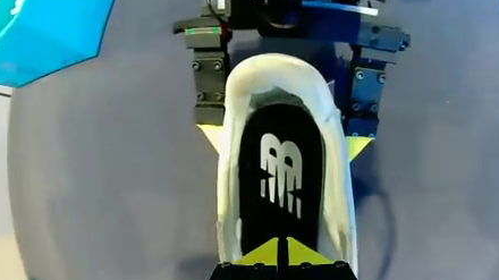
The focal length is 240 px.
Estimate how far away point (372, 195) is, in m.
0.202
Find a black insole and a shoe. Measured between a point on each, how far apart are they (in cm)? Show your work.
Black insole: pixel (281, 144), depth ~ 16.7 cm
Shoe: pixel (284, 172), depth ~ 16.8 cm
Difference across the image ~ 2.0 cm
Depth difference = 16.8 - 16.7 = 0.1 cm
Total distance = sqrt(difference across the image**2 + depth difference**2) = sqrt(2.0**2 + 0.1**2) = 2.0 cm
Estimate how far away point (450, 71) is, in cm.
20.1
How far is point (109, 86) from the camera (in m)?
0.218
